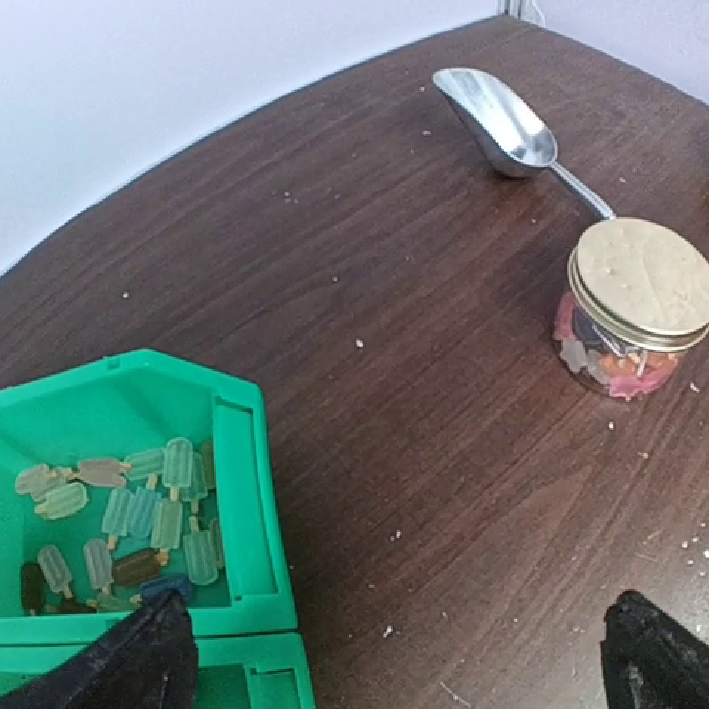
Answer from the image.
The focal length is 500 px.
Does the metal scoop sit on the left-hand side of the gripper in this picture? (yes/no)
No.
Does the lid sit on the left-hand side of the gripper in this picture? (yes/no)
No.
Does the thin silver handle sit on the left-hand side of the gripper in this picture? (yes/no)
No.
